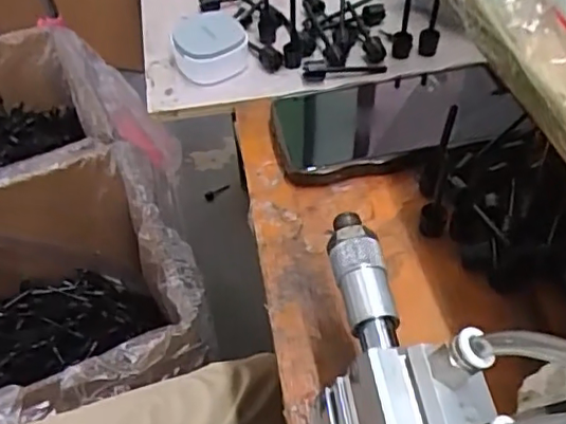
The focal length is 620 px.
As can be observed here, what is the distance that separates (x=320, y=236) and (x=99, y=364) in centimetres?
33.3

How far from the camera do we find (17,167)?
0.775 m

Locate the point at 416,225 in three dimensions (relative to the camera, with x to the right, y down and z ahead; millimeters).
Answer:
(80, 9, 378)

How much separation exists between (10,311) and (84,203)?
20.7 cm

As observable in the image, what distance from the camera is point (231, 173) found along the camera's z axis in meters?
1.327

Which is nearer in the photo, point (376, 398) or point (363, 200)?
point (376, 398)

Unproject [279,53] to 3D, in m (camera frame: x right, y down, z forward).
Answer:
(-0.003, -0.121, 0.480)

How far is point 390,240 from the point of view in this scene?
14.77 inches

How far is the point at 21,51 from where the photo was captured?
100.2cm

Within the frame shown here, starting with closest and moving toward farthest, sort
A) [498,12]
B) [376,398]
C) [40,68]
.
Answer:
1. [376,398]
2. [498,12]
3. [40,68]

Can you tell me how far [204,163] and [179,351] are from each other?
32.60 inches

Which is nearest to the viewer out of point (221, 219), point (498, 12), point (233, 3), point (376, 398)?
point (376, 398)

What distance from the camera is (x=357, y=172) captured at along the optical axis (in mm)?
402

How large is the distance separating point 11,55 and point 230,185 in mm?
493

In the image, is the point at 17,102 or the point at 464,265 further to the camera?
the point at 17,102

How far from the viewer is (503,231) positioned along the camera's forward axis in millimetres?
354

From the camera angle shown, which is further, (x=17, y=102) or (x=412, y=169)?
(x=17, y=102)

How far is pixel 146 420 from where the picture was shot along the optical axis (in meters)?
0.476

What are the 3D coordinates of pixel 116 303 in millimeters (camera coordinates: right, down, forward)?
(-255, 141, 933)

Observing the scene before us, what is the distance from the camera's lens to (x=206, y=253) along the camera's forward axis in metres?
1.323

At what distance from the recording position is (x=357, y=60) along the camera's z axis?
48.4 centimetres

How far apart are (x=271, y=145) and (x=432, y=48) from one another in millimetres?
156

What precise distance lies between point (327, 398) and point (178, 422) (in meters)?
0.269
